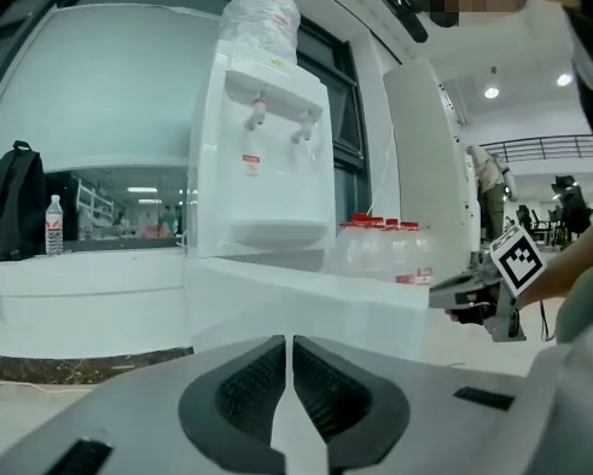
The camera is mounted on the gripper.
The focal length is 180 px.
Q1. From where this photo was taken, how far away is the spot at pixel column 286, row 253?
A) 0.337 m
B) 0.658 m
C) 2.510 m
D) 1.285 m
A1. A

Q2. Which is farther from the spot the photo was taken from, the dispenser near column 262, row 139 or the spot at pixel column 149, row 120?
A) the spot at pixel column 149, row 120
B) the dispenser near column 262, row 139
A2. A

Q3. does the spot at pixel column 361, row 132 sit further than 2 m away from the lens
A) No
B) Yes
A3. A

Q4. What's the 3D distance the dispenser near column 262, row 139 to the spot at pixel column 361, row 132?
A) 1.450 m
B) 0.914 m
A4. A

